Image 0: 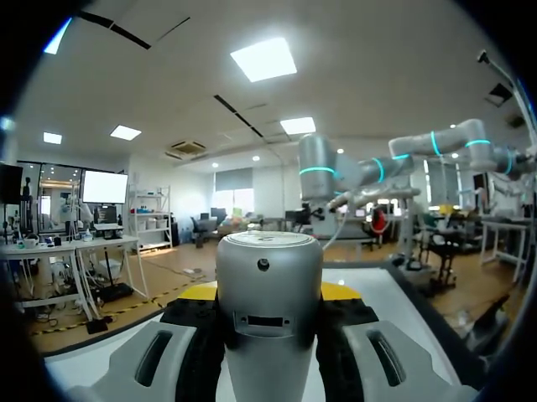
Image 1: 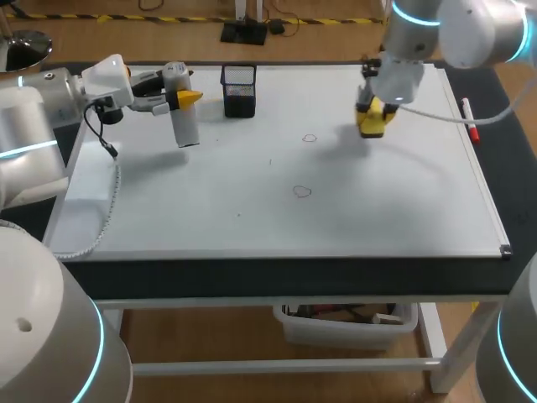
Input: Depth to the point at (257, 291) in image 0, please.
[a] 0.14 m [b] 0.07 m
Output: [b]
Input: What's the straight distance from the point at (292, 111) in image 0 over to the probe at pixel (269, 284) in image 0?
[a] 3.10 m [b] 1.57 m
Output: [a]
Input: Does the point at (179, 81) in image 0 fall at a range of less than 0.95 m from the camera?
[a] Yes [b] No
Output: [b]
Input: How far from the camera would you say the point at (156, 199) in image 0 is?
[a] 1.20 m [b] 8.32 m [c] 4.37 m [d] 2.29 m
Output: [c]
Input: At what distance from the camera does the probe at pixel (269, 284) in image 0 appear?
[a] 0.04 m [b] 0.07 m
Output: [b]
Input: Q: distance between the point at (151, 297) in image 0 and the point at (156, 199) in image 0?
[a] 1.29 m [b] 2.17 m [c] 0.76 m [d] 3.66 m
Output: [d]
